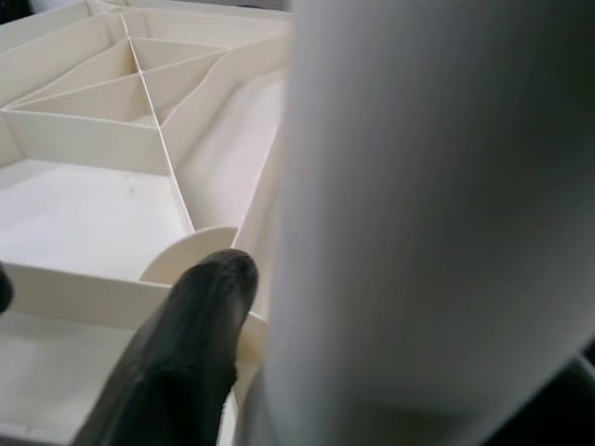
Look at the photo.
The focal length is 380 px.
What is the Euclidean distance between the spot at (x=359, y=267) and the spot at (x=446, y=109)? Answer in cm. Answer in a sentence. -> The spot at (x=446, y=109) lies at a distance from the spot at (x=359, y=267) of about 2.3cm.
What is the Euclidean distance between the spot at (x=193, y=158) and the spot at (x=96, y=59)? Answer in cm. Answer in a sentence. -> The spot at (x=96, y=59) lies at a distance from the spot at (x=193, y=158) of about 21.7cm.
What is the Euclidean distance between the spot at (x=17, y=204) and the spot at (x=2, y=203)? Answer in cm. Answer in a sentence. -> The spot at (x=2, y=203) lies at a distance from the spot at (x=17, y=204) of about 0.8cm.
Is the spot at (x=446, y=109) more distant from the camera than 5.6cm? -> no
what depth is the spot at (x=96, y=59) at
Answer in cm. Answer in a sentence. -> The spot at (x=96, y=59) is at a depth of 39.4cm.
